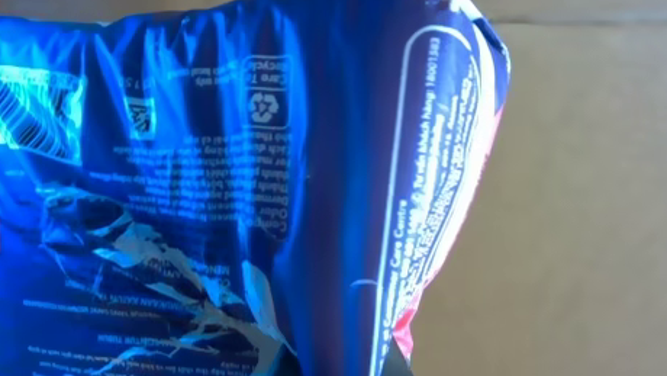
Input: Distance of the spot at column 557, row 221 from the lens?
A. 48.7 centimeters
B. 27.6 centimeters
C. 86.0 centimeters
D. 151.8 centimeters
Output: B
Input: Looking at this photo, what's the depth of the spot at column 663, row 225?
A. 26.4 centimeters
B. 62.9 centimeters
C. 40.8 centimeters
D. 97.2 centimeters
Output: A
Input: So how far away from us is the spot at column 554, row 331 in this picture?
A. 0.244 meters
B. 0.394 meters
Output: B
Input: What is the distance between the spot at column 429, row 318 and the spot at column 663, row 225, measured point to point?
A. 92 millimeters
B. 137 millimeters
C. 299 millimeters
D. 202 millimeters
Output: D
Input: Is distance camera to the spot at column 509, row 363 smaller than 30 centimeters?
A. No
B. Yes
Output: A
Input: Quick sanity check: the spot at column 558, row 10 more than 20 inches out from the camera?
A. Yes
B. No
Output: B
